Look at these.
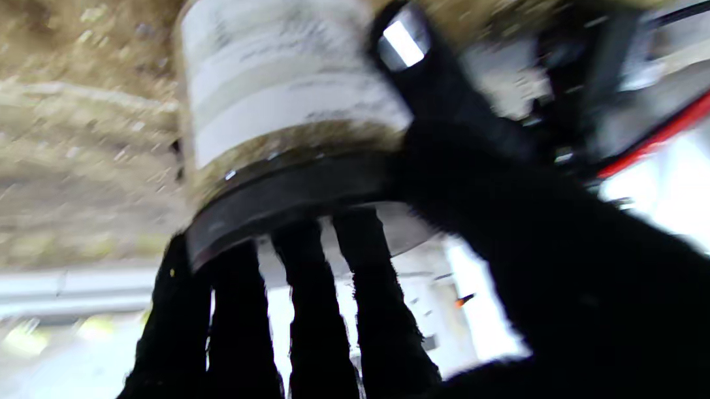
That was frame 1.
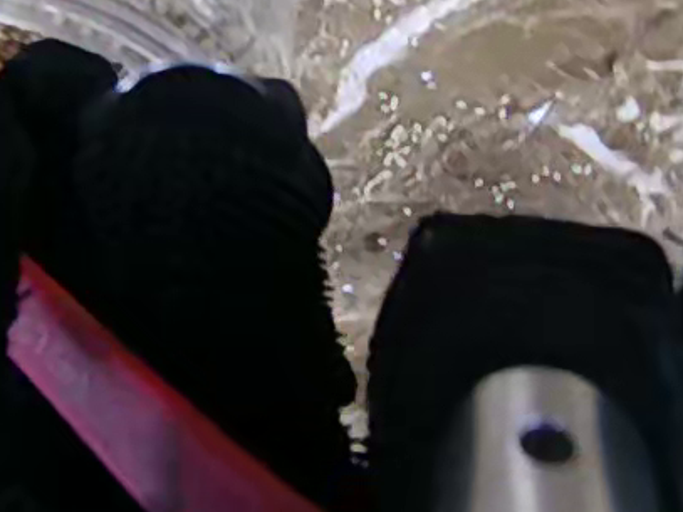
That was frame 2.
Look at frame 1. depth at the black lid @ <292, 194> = 8.3 centimetres
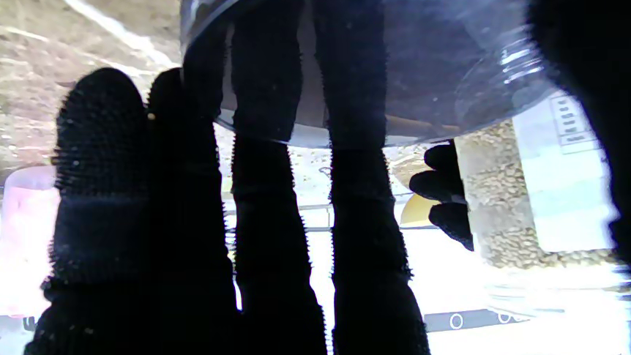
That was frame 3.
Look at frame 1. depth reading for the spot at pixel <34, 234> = 28.9 centimetres
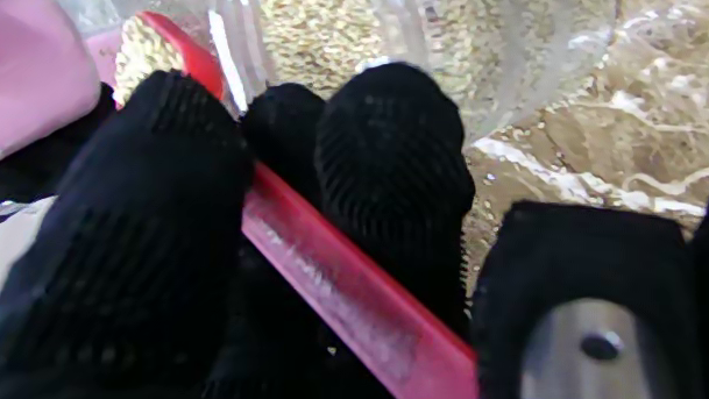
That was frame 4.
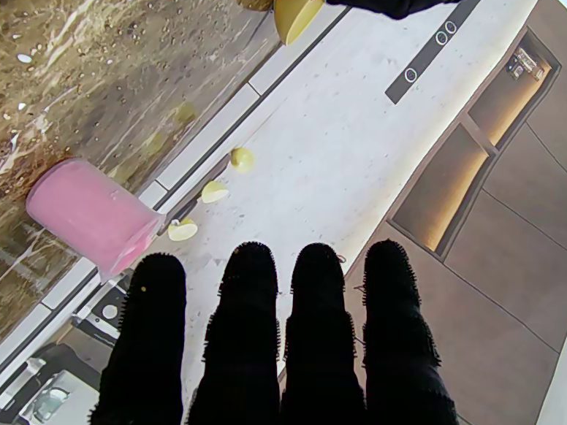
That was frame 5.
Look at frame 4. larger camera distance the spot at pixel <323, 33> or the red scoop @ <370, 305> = the spot at pixel <323, 33>
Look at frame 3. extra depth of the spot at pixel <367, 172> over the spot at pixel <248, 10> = 5.6 centimetres
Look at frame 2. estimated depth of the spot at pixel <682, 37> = 22.6 centimetres
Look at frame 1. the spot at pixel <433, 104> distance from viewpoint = 11.3 centimetres
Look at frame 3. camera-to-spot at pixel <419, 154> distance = 28.2 centimetres
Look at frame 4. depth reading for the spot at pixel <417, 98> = 8.6 centimetres
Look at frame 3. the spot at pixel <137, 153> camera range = 8.9 centimetres
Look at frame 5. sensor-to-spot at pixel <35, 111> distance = 24.4 centimetres
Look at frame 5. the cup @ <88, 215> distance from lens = 30.4 centimetres
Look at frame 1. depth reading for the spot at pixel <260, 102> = 9.3 centimetres
